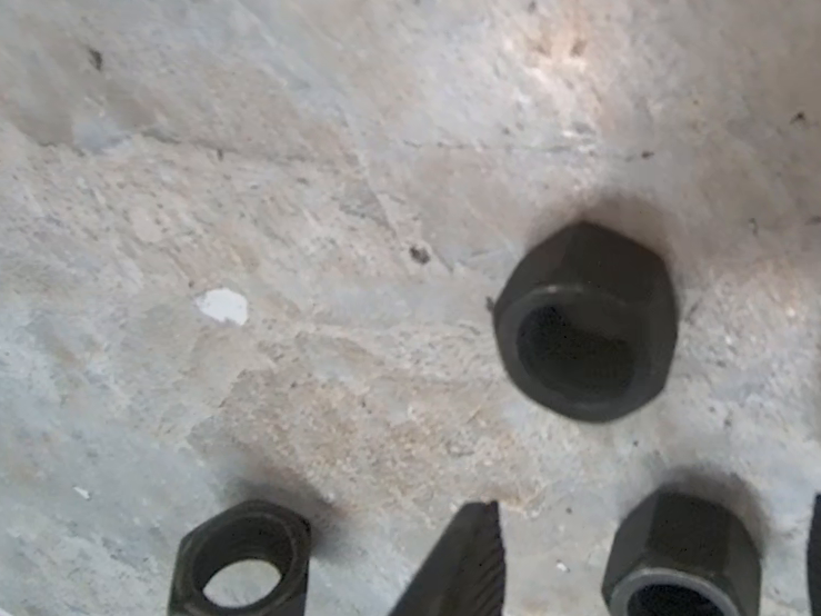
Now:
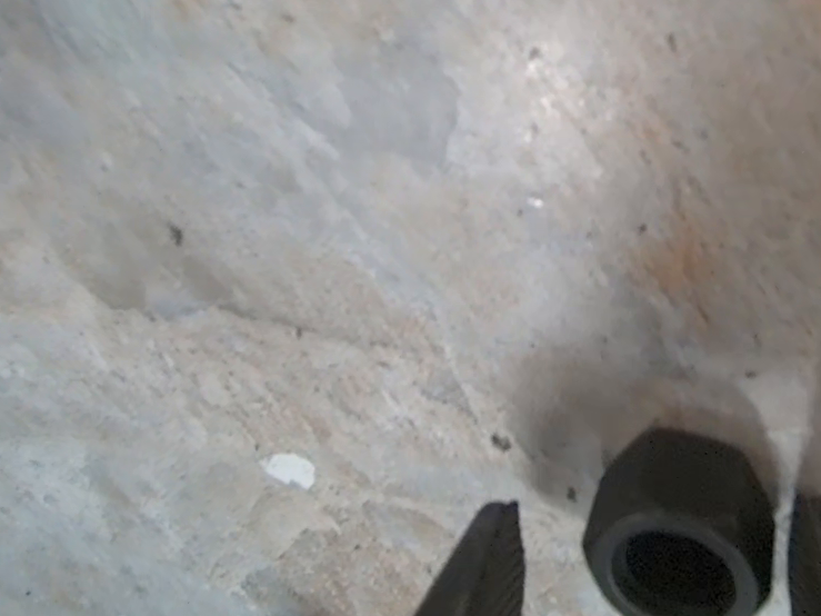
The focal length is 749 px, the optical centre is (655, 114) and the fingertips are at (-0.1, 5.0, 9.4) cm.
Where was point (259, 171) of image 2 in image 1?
out of view
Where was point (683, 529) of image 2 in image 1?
[580, 309]
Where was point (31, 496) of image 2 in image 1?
out of view
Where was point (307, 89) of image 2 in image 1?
out of view
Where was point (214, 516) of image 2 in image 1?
[156, 366]
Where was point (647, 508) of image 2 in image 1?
[546, 285]
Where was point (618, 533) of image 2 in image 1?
[520, 310]
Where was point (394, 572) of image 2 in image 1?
[331, 408]
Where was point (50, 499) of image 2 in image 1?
[0, 364]
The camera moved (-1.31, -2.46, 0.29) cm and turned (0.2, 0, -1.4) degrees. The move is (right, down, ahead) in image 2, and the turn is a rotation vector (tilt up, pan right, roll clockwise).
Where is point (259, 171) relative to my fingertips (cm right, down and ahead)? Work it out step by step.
In image 1: out of view, so can't triangulate
Estimated depth ≈ 9.6 cm
Right of the camera = (x − centre x) × depth ÷ focal length = (259 − 655) × 9.6 ÷ 749 = -5.1 cm
Down from the camera = (y − centre y) × depth ÷ focal length = (171 − 114) × 9.6 ÷ 749 = 0.7 cm
From the fingertips = (right, down, depth) − fingertips = (-5.1, 0.7, 9.6) − (-0.1, 5.0, 9.4) = (-5.0, -4.3, 0.2) cm
Between the fingers? no
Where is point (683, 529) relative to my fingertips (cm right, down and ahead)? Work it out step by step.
In image 1: (580, 309)
Lens distortion: small
With the camera's turn undone = (580, 309) rotated by (-0.2, 0, 1.4) degrees = (575, 310)
Parallax in y = 310 − 529 = -219 px
Pixels from centre = 310 − 114 = 196 px
Depth = (focal length × move down − pixels from centre × move ahead) ÷ parallax = (749 × (-2.46) − 196 × 0.29) ÷ (-219) = (-1842.54 − 56.84) ÷ (-219) = -1899.38 ÷ (-219) = 8.7 cm
Right of the camera ≈ 0.3 cm
Down from the camera ≈ 4.5 cm
From the fingertips = (right, down, depth) − fingertips = (0.3, 4.5, 8.7) − (-0.1, 5.0, 9.4) = (0.4, -0.5, -0.7) cm
Between the fingers? yes
